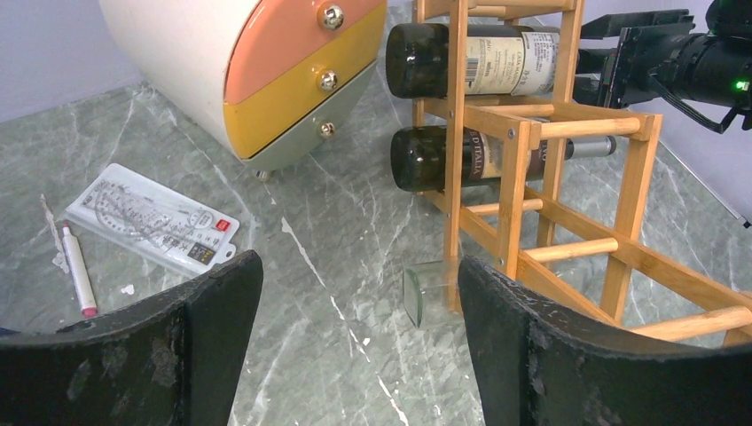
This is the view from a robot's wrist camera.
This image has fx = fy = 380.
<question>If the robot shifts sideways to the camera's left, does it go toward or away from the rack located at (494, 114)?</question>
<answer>away from</answer>
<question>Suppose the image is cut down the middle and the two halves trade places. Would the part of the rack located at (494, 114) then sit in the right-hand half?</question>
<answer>no</answer>
